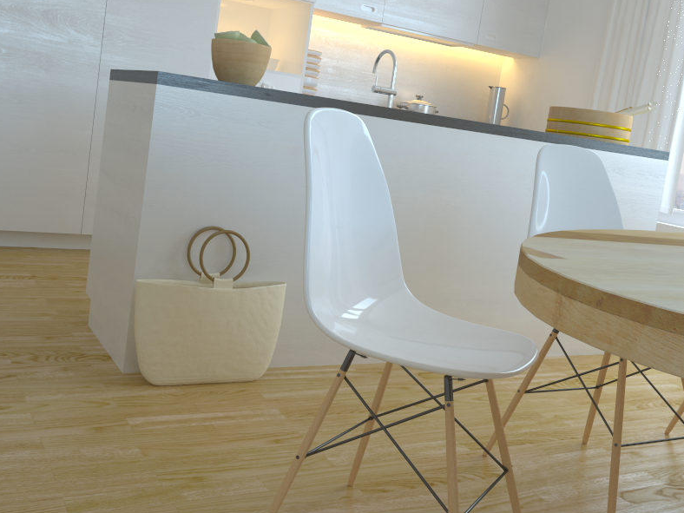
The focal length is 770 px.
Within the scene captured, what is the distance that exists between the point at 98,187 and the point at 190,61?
4.99ft

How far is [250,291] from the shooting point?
2439mm

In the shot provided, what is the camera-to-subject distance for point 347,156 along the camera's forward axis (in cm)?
168

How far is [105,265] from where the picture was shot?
269cm

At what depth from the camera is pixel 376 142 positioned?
8.91 ft

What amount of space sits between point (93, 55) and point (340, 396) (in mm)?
2369

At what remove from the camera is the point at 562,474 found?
86.4 inches

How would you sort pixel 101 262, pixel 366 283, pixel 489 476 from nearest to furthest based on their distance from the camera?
pixel 366 283
pixel 489 476
pixel 101 262

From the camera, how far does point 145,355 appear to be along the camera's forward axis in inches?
91.6

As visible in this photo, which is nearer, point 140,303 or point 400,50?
point 140,303

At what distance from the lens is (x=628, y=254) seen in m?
1.25

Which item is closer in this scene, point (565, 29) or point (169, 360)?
point (169, 360)

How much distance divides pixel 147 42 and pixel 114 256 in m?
1.81

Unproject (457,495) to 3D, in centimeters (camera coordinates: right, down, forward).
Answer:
(20, 42, 141)

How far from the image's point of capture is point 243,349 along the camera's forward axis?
8.11ft

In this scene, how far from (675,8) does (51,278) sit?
12.6 feet

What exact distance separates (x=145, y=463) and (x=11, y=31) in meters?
2.64

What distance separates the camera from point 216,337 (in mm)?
2405

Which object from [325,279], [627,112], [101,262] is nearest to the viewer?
[325,279]

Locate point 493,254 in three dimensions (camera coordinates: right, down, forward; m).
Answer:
(0.61, -0.01, 3.11)

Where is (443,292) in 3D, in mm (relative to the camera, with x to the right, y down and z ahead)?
(397, 140, 3024)

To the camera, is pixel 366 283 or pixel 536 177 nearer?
pixel 366 283

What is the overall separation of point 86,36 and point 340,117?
267cm
